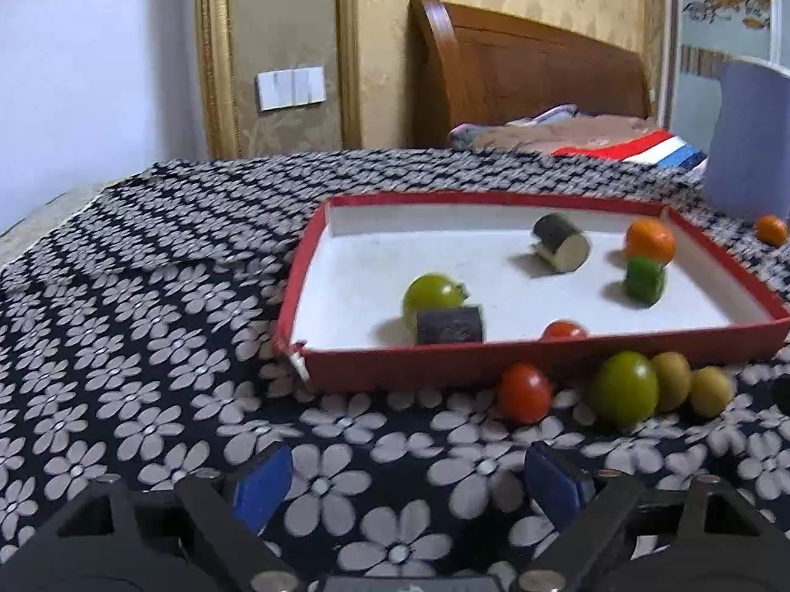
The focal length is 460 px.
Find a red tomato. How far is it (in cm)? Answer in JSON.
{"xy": [524, 389], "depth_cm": 20.2}
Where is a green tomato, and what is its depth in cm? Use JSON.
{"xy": [432, 290], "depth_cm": 24.3}
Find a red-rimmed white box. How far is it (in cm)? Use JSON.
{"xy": [341, 331], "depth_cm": 26.3}
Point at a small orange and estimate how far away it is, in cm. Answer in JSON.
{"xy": [649, 238], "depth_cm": 31.5}
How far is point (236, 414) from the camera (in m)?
0.21
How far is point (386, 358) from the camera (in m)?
0.20
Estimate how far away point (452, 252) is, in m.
0.34
